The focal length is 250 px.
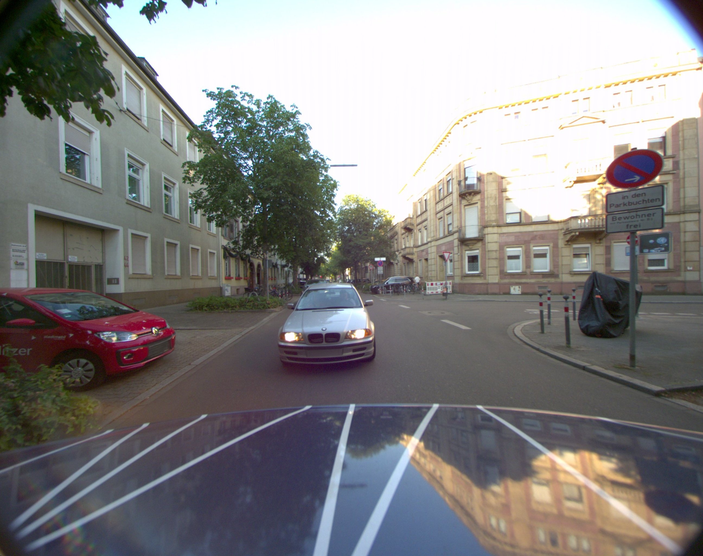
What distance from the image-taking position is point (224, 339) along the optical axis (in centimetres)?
714

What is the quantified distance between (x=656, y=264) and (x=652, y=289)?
1700 millimetres

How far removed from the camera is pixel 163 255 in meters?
13.8

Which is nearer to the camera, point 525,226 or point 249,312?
point 249,312

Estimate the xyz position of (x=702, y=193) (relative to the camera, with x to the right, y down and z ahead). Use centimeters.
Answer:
(2111, -527, 1492)

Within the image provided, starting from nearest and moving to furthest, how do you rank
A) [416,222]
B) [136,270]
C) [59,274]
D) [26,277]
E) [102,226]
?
1. [26,277]
2. [59,274]
3. [102,226]
4. [136,270]
5. [416,222]

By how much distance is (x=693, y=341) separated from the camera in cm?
562

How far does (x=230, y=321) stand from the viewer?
398 inches

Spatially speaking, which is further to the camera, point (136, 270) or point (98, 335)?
point (136, 270)

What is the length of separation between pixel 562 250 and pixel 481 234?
17.2 feet

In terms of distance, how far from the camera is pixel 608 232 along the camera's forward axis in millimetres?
3916

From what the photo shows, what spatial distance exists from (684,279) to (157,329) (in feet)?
86.5

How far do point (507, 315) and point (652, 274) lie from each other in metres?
13.9

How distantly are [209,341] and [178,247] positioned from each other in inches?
441

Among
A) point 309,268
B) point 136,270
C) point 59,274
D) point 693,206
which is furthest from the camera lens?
point 309,268

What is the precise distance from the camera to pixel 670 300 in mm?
14183

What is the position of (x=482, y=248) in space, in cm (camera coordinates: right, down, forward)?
(973, -242, 1857)

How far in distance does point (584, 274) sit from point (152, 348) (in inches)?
898

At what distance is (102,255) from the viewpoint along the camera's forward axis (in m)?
10.7

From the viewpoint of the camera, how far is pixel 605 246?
16389mm

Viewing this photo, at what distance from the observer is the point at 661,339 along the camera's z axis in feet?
19.3

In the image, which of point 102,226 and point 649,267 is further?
point 649,267

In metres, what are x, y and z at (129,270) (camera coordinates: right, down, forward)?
(-10.35, -0.49, 11.45)
